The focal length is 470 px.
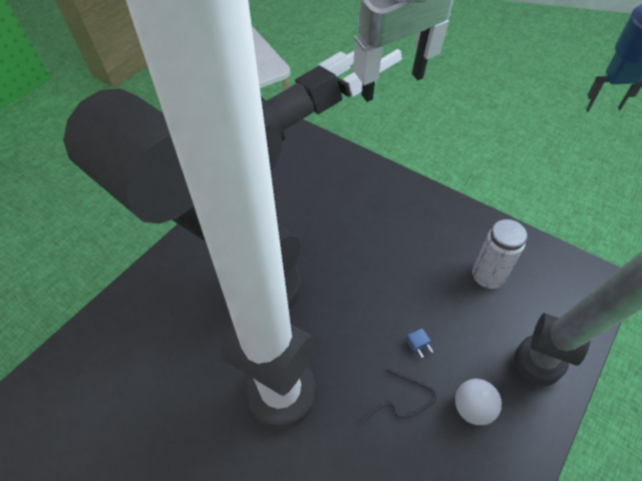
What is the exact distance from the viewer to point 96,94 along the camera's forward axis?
479 millimetres

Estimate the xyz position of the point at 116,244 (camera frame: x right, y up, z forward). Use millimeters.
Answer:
(-859, -15, 1989)

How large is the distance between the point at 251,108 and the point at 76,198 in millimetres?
2132

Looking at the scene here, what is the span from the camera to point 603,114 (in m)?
2.367

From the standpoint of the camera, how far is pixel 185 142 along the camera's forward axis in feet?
1.008

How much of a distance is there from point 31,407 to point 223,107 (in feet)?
2.390

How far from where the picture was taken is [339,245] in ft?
3.085

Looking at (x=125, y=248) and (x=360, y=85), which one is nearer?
(x=360, y=85)

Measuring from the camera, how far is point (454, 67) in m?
2.632

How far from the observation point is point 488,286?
862mm

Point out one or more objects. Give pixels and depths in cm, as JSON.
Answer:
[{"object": "plug", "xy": [418, 341], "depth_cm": 79.3}, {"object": "jar", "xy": [500, 254], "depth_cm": 78.1}, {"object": "ball", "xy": [477, 402], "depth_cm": 69.1}]

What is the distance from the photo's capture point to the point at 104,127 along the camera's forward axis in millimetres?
453

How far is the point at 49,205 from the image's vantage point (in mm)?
2125

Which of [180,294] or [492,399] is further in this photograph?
[180,294]

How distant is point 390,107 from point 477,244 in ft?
5.477

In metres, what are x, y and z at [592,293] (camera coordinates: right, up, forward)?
(0.319, -0.062, 0.557)

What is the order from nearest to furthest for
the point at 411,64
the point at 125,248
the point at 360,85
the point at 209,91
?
the point at 209,91 < the point at 360,85 < the point at 125,248 < the point at 411,64

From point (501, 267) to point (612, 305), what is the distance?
29.4cm
